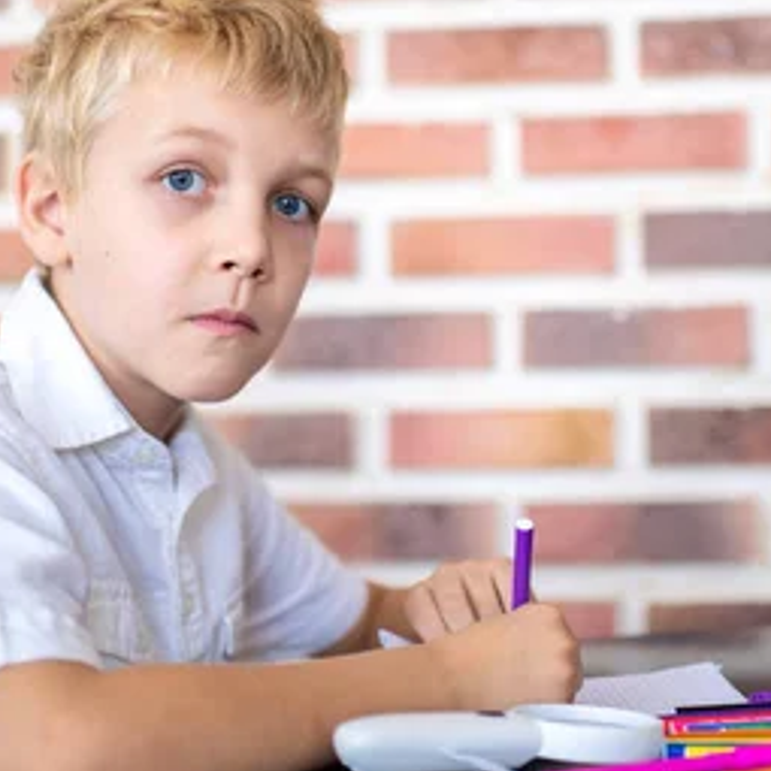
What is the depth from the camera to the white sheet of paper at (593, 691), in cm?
121.0
